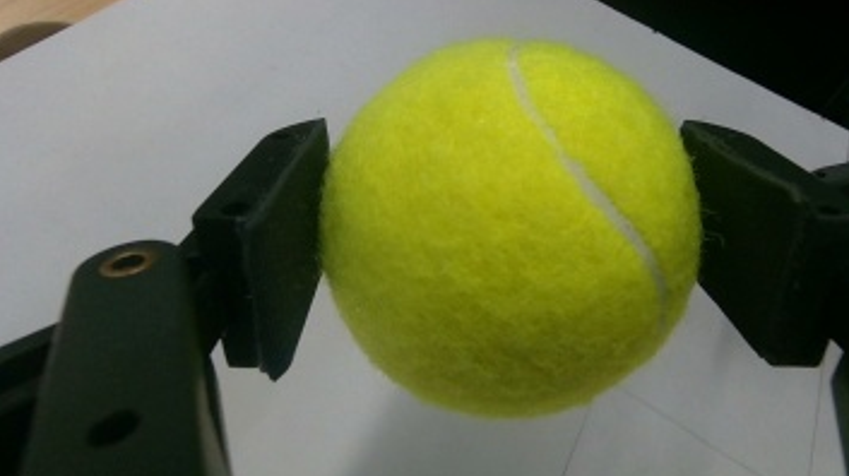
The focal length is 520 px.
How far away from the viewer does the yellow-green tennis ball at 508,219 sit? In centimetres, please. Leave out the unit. 7.7
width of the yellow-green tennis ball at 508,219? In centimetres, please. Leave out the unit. 6.7
